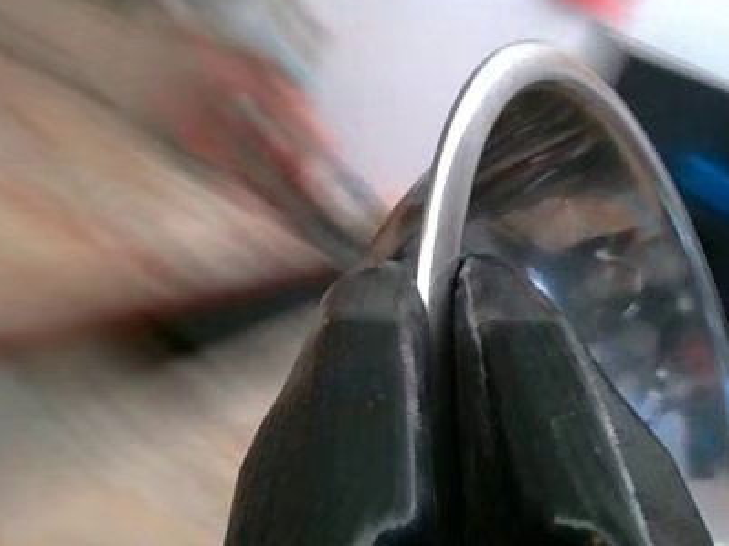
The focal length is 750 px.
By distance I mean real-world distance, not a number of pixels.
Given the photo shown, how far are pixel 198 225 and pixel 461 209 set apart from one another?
0.950 metres

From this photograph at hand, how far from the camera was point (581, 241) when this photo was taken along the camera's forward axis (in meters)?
0.197

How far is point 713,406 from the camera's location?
0.217 metres

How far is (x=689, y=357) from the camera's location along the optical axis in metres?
0.217

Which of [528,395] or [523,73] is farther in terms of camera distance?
[523,73]

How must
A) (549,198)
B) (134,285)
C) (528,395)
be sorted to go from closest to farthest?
(528,395) → (549,198) → (134,285)

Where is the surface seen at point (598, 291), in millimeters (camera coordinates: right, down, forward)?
(65, 5, 204)

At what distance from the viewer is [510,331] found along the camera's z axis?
74 mm

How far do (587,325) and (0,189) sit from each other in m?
0.843

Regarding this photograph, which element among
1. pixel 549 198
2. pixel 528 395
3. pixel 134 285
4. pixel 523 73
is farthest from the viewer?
pixel 134 285

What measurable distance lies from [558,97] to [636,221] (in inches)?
2.42

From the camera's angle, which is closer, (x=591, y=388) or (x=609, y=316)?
(x=591, y=388)

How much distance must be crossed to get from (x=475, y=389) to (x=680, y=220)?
0.157m

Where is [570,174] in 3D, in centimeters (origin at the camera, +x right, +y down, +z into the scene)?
(5.2, -2.5, 18.3)

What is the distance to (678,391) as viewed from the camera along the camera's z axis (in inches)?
8.54

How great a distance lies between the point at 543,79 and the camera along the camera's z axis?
0.141 m

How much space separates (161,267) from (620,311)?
708mm

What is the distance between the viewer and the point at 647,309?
0.697ft

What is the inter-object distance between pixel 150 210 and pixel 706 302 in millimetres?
874

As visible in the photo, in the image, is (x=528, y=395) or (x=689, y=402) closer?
(x=528, y=395)

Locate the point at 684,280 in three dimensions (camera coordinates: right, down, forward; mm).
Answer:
(93, 2, 213)

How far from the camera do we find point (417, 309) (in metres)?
0.080

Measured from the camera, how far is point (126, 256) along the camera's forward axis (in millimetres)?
840
